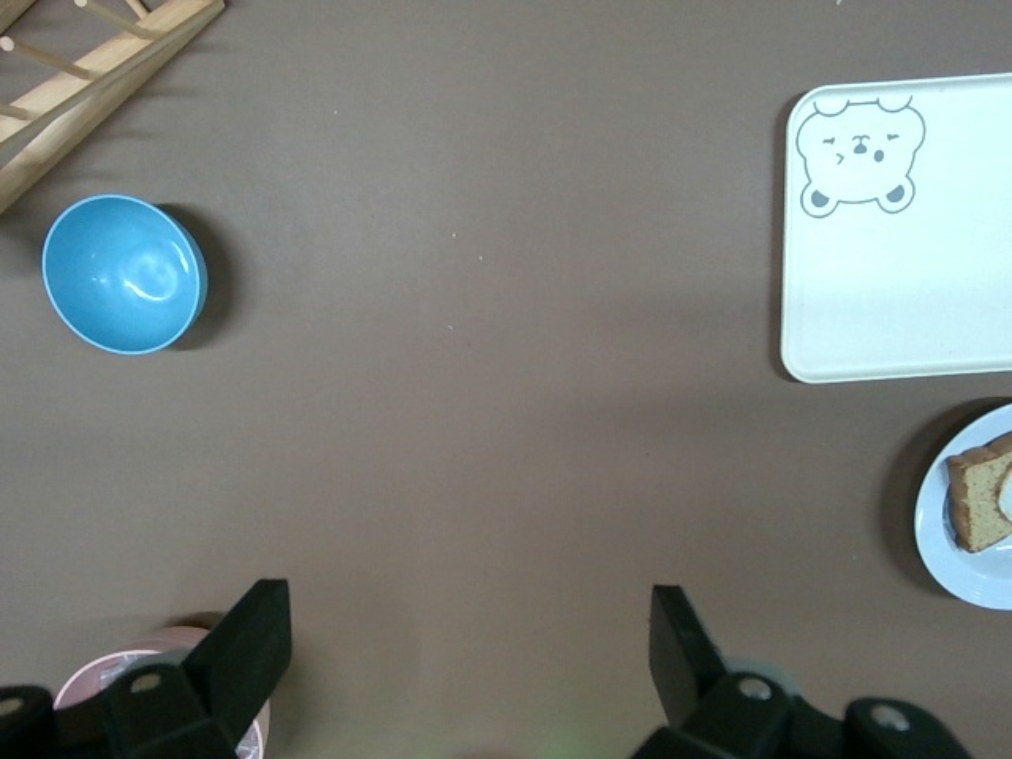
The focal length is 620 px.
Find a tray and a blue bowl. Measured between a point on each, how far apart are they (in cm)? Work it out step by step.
Tray: at (897, 174), depth: about 55.9 cm
Blue bowl: at (124, 272), depth: about 56.2 cm
Gap across the image: about 71.9 cm
Depth gap = 56.2 - 55.9 = 0.3 cm
Total distance = sqrt(gap across the image^2 + depth gap^2) = sqrt(71.9^2 + 0.3^2) = 71.9 cm
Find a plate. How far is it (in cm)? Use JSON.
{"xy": [978, 577], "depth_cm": 61.6}
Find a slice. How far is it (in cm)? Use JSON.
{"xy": [978, 473], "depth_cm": 57.1}
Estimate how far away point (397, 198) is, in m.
0.564
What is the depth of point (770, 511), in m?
0.627
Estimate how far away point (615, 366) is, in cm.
59.6
